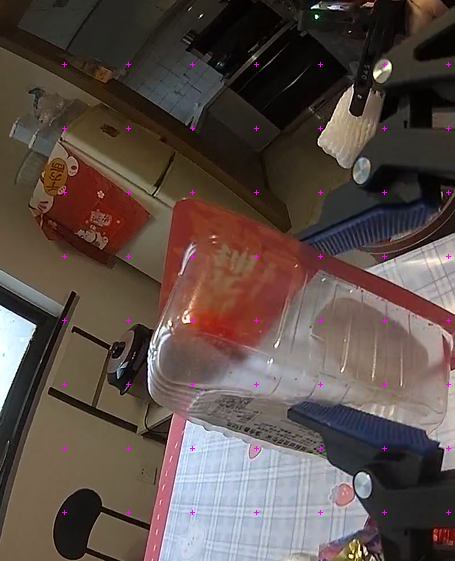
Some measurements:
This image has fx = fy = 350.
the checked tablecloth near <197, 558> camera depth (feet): 1.2
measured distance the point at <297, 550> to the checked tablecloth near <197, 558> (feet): 0.6
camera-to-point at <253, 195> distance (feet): 6.9
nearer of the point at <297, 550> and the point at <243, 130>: point at <297, 550>
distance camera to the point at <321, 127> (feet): 8.9
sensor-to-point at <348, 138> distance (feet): 1.4
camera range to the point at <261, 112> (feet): 10.1
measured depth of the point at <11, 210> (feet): 5.4
